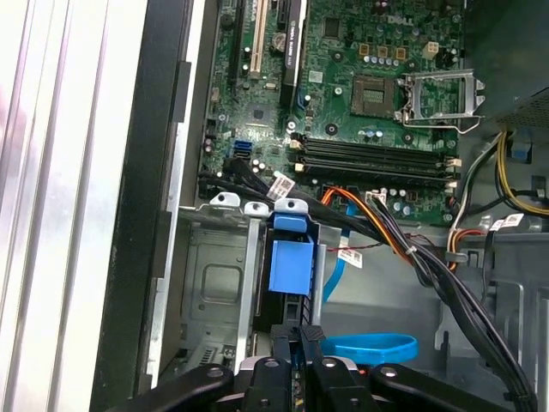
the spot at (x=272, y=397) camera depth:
9 cm
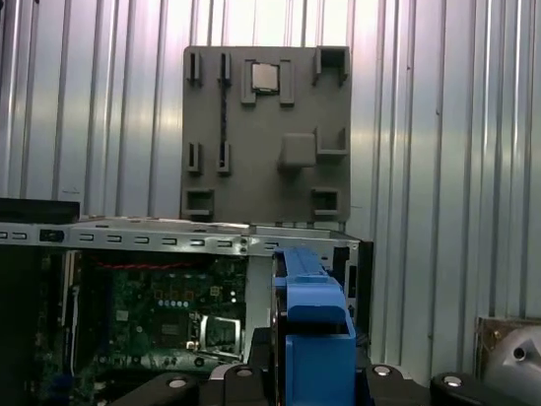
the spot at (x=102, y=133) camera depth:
49 cm
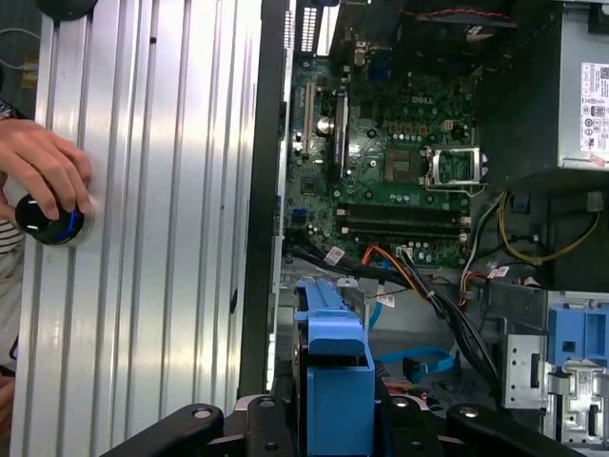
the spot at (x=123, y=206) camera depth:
46 cm
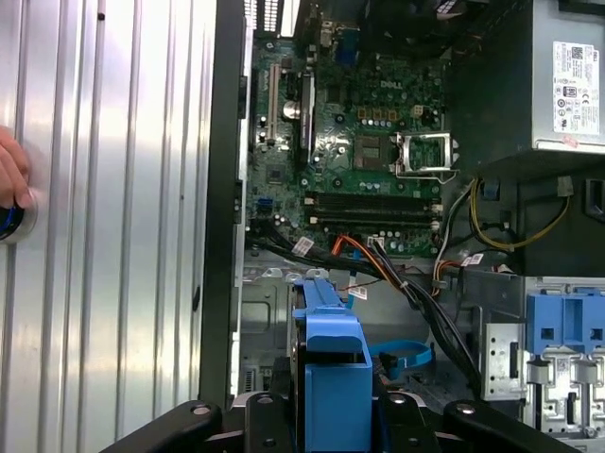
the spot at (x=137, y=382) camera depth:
42 cm
